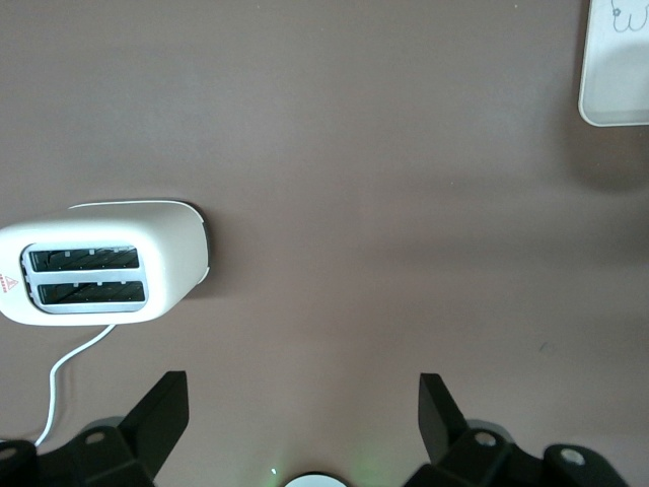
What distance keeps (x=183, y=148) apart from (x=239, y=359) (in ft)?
1.15

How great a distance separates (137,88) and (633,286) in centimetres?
81.1

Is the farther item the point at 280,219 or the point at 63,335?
the point at 63,335

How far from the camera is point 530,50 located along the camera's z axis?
1.753 ft

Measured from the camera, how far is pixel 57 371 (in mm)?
674

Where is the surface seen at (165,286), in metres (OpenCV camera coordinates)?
(-0.195, 0.047, 0.471)

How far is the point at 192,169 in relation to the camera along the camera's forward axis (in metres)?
0.58

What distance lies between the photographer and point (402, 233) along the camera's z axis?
0.60m

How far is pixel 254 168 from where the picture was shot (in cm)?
58.1

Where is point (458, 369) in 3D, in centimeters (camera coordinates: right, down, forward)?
(22.1, 20.5, 66.0)

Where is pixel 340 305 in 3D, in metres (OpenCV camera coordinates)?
(0.020, 0.093, 0.634)

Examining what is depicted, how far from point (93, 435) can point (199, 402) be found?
2.108 feet

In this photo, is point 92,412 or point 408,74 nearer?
point 408,74

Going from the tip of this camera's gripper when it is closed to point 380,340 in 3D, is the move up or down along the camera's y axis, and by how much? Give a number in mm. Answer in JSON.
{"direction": "down", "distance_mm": 90}

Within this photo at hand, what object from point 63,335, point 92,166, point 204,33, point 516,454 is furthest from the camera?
point 63,335

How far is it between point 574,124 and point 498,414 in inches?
19.17

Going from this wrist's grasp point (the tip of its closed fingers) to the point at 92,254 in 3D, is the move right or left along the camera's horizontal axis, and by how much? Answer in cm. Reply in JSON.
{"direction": "left", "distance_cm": 28.3}

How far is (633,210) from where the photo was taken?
588 mm

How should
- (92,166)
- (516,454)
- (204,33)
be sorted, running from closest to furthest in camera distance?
(516,454) → (204,33) → (92,166)

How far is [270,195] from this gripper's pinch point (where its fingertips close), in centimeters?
45.5

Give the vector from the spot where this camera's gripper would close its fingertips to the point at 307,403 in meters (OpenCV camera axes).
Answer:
(-0.024, 0.208, 0.517)

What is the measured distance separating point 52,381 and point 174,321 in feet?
0.81

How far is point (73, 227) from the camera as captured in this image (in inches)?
17.81

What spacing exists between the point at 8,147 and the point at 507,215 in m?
0.75

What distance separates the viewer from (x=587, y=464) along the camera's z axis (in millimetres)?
93

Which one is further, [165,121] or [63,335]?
[63,335]

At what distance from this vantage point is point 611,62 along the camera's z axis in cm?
53.4
